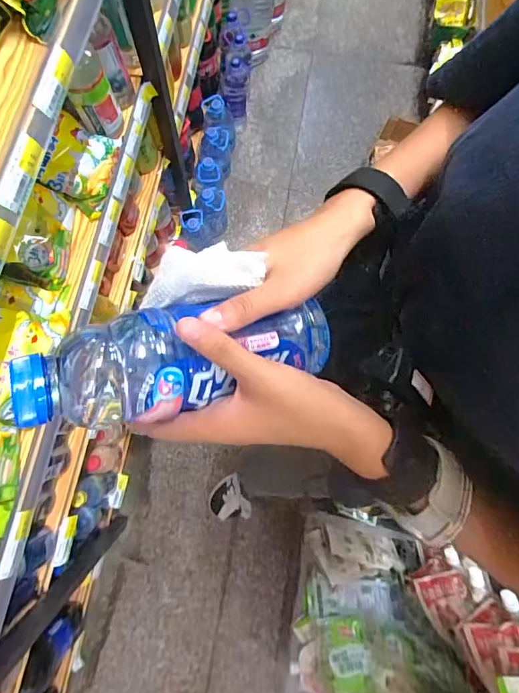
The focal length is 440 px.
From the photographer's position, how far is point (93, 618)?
125.6cm

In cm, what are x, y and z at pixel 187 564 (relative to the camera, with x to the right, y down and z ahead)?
(-20.4, 53.6, 131.2)

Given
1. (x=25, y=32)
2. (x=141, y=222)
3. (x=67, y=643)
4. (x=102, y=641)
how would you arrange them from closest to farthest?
(x=25, y=32) < (x=141, y=222) < (x=67, y=643) < (x=102, y=641)

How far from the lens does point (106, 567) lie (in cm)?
129.8

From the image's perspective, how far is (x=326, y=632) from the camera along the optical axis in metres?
1.084

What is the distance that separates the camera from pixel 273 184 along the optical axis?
1390 mm

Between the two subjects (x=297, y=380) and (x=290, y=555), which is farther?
(x=290, y=555)

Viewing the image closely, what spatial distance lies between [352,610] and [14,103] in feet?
3.700

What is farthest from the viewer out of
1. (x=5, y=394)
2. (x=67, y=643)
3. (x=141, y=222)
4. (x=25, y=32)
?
(x=67, y=643)

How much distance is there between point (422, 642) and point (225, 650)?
55.8cm

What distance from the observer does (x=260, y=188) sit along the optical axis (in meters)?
1.394

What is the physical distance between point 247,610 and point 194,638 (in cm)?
14.4

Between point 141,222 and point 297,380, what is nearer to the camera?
point 297,380

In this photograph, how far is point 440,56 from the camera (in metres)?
1.207

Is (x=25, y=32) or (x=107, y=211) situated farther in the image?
(x=107, y=211)

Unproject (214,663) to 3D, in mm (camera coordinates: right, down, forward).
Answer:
(-126, 727, 1272)

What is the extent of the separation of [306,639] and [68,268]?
0.948 metres

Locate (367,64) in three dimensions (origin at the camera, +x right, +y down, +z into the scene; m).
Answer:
(0.376, -1.001, 1.387)

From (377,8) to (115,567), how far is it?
1.962m

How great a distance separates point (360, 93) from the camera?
1.378 m

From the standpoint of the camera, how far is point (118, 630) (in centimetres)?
126.6

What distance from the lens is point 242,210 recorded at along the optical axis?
139.0 cm

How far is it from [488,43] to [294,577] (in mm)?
1317
